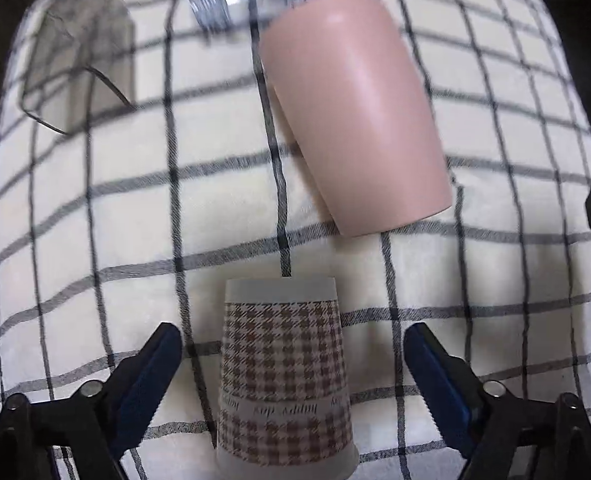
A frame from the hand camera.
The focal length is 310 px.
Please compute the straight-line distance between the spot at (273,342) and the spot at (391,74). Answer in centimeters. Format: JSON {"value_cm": 12.1}
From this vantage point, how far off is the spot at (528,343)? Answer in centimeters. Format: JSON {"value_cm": 17.7}
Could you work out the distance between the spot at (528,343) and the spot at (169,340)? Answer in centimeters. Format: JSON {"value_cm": 24.3}
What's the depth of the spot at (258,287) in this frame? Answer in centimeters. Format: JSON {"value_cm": 12.1}
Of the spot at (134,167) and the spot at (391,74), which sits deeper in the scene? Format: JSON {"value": "spot at (134,167)"}
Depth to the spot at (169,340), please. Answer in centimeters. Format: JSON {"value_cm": 9.6}
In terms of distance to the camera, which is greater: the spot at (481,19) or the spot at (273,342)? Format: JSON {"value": "spot at (481,19)"}
